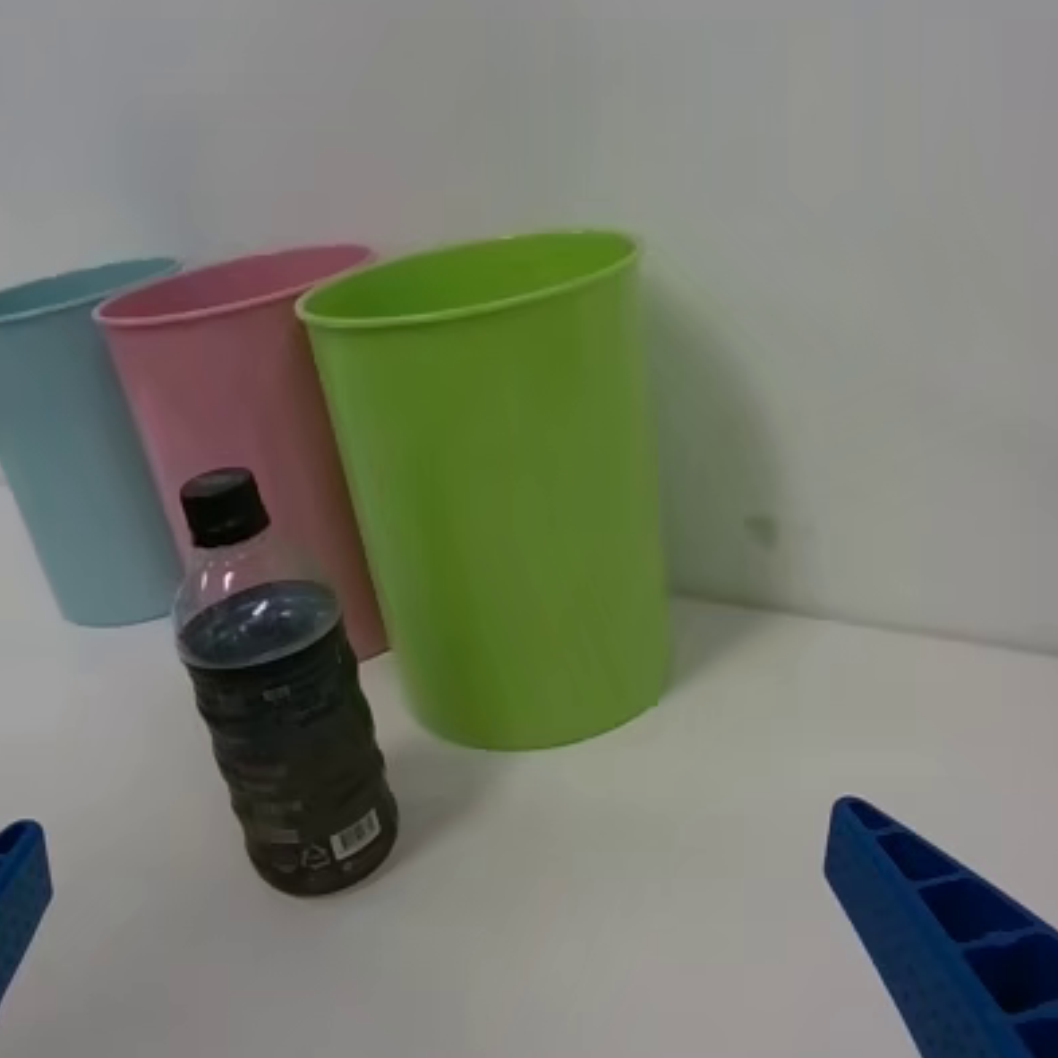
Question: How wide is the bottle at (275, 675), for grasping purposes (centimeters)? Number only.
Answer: 6.4

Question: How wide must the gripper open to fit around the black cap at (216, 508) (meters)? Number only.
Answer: 0.029

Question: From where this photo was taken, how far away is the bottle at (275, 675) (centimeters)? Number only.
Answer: 40.8

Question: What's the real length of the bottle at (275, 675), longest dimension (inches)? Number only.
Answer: 7.3

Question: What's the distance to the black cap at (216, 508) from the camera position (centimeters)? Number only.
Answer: 39.9

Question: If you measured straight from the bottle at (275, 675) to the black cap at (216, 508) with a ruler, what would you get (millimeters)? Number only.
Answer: 68

